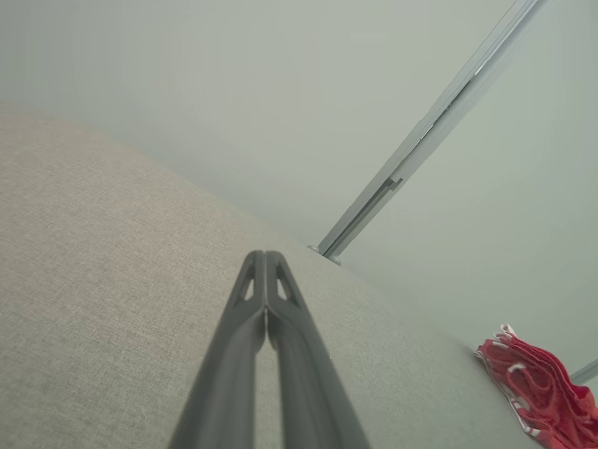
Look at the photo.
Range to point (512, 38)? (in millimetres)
648 millimetres, roughly.

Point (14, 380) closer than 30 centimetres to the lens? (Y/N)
Y.

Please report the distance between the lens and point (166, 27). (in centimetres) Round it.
58 centimetres.

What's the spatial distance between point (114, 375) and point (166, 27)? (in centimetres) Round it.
Around 65 centimetres.

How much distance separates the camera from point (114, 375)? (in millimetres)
The depth is 165 millimetres.

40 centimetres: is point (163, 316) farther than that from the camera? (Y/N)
N.

